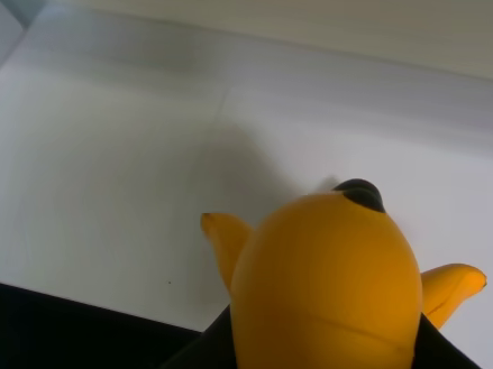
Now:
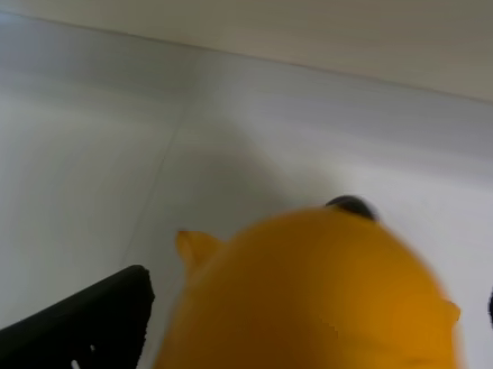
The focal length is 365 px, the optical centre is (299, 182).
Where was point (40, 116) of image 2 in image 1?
[98, 95]
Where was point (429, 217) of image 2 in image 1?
[448, 185]
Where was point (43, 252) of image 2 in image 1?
[108, 213]
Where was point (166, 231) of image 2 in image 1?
[214, 196]
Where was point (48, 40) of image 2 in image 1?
[100, 28]
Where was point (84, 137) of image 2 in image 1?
[138, 114]
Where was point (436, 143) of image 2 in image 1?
[454, 119]
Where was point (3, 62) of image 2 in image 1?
[62, 48]
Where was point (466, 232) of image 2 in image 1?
[481, 199]
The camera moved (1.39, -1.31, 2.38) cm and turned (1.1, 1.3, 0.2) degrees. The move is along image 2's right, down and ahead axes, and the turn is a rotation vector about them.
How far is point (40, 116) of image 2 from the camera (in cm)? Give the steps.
In image 1: (98, 95)
Lens distortion: small
Without the rotation = (98, 95) rotated by (-1.1, -1.3, -0.2) degrees = (88, 102)
Shift in x = 88 - 40 = 48 px
Pixels from centre = 88 - 299 = -211 px
Depth = (focal length · move right - pixels from centre · move ahead) / shift = (365 · 1.39 - (-211) · 2.38) / 48 = (507.35 - (-502.18)) / 48 = 1009.53 / 48 = 21.0 cm
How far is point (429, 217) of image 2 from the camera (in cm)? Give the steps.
In image 1: (448, 185)
Lens distortion: small
Without the rotation = (448, 185) rotated by (-1.1, -1.3, -0.2) degrees = (438, 191)
Shift in y = 191 - 217 = -26 px
Pixels from centre = 191 - 182 = 9 px
Depth = (focal length · move down - pixels from centre · move ahead) / shift = (365 · (-1.31) - 9 · 2.38) / (-26) = (-478.15 - 21.42) / (-26) = -499.57 / (-26) = 19.2 cm
